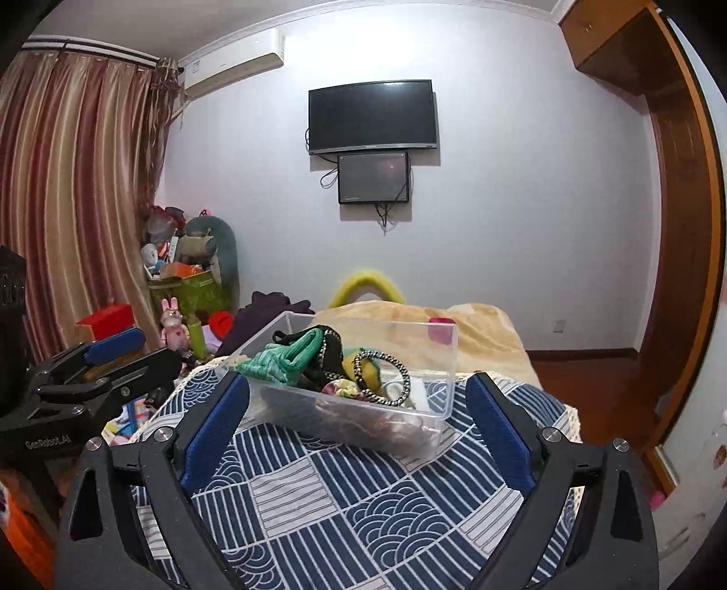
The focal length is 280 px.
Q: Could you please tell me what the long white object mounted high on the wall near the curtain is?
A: It is a wall-mounted air conditioner.
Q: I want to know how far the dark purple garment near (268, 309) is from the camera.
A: approx. 0.96 metres
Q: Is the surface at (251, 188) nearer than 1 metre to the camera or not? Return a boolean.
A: false
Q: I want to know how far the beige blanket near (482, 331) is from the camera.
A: approx. 0.78 metres
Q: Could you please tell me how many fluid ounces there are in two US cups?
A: 16 US fluid ounces
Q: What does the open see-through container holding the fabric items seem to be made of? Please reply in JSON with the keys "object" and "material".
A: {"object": "open see-through container", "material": "clear plastic"}
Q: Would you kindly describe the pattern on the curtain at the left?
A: Vertical stripes
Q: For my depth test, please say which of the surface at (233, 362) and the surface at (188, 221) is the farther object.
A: the surface at (188, 221)
